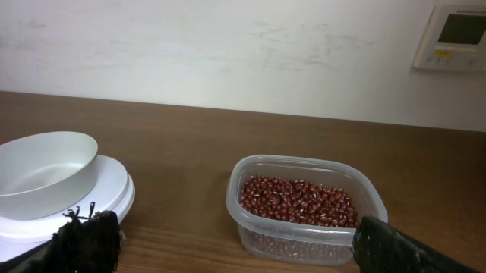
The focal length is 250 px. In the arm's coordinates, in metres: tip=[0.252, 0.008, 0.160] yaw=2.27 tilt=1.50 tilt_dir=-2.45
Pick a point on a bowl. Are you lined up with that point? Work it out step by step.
Bowl: at (36, 180)
Where the gripper would land if lowered vertically: below the picture
Offset right in the picture ≈ -0.248 m
Offset up in the picture ≈ 0.169 m
Picture right, in the arm's axes = (cos(yaw), sin(yaw)) = (cos(2.27), sin(2.27)) = (-0.644, 0.765)
Picture up, in the arm's axes = (-sin(yaw), cos(yaw)) = (-0.765, -0.644)
Move = offset right × picture right + offset up × picture up = -0.248 × (-0.644, 0.765) + 0.169 × (-0.765, -0.644) = (0.030, -0.299) m
New position = tip + move = (0.252, 0.008) + (0.030, -0.299) = (0.282, -0.291) m
Length of the move = √(0.030² + (-0.299)²) = 0.301 m
Lined up (within 0.02 m)? 0.301 ≥ 0.02, so no
